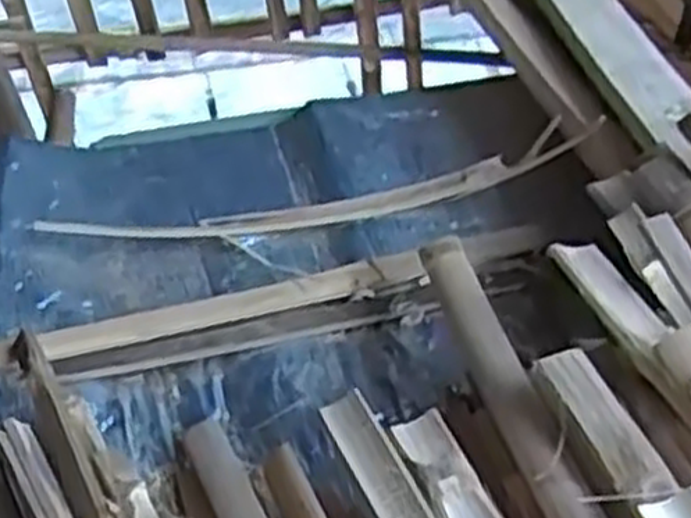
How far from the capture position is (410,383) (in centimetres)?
75.5

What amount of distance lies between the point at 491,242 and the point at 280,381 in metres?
0.236

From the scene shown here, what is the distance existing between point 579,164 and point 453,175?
0.106 meters

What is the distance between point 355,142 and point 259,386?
353mm

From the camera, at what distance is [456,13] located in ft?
6.310

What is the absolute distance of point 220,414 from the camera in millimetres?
738

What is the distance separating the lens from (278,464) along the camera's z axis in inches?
25.80

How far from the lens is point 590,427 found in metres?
0.592

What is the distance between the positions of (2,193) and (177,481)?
0.360m

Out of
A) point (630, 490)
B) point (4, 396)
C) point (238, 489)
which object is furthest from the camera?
point (4, 396)

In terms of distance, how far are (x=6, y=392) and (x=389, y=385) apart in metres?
0.285

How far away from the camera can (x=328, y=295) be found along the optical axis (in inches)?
32.17

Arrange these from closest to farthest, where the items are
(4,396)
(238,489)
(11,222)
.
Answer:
(238,489)
(4,396)
(11,222)

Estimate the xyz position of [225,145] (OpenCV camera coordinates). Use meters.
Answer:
(-0.121, -0.114, 1.011)

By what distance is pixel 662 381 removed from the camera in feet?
1.944

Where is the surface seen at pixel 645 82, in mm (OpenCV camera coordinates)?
(252, -149, 894)

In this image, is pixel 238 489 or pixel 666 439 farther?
pixel 238 489

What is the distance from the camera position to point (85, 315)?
2.626ft

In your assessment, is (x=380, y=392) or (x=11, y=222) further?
(x=11, y=222)

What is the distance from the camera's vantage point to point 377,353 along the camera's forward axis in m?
0.781

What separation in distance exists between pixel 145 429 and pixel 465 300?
25.1cm

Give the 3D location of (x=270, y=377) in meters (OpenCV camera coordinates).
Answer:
(-0.058, 0.090, 0.766)
